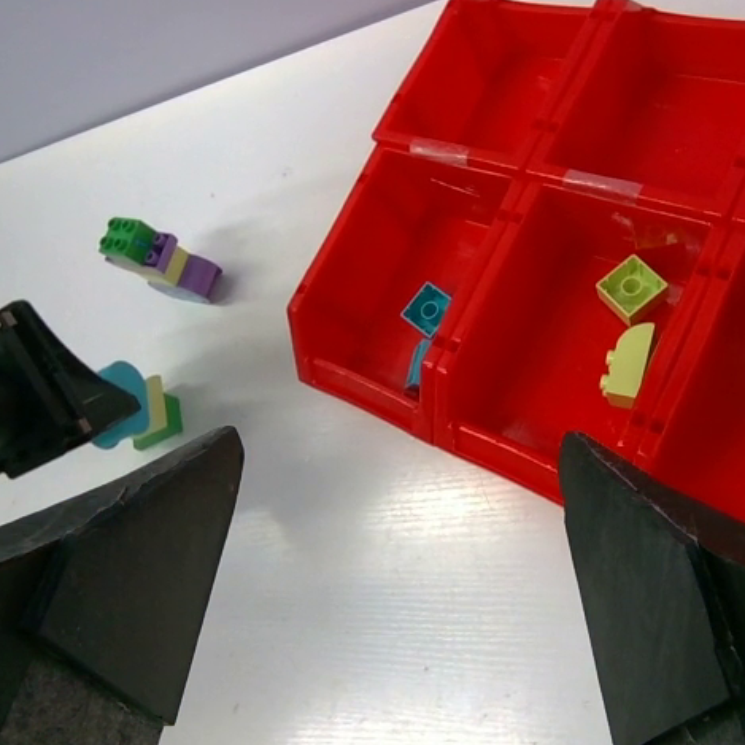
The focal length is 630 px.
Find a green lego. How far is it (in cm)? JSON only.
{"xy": [129, 239], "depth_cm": 47.8}
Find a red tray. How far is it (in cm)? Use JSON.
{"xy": [559, 140], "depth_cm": 38.0}
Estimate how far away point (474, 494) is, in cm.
41.1
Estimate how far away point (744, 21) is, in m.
0.401
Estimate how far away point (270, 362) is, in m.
0.507
